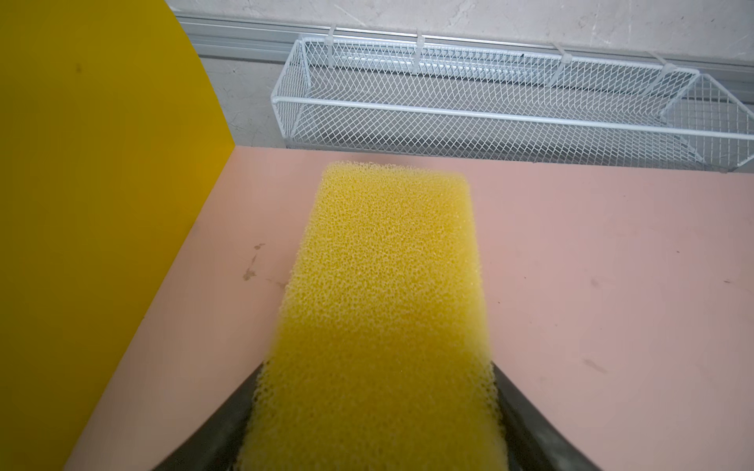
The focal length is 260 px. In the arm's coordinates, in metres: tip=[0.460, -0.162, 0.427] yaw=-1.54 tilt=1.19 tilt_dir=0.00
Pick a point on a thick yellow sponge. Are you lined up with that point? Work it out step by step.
Thick yellow sponge: pixel (387, 293)
Spot straight below the gripper: (373, 376)
Gap right in the picture ≈ 0.002 m
Gap up in the picture ≈ 0.015 m
Picture right, in the arm's axes = (cos(yaw), sin(yaw)) = (cos(-1.54), sin(-1.54)) = (0.031, -1.000)
Picture up, in the arm's axes = (-sin(yaw), cos(yaw)) = (1.000, 0.031)
Move = gap right × picture right + gap up × picture up = 0.002 × (0.031, -1.000) + 0.015 × (1.000, 0.031) = (0.015, -0.002) m
New position = tip + move = (0.460, -0.162) + (0.015, -0.002) = (0.475, -0.164) m
Length of the move = √(0.015² + (-0.002)²) = 0.015 m
Lined up (within 0.02 m)? 0.015 < 0.02, so yes
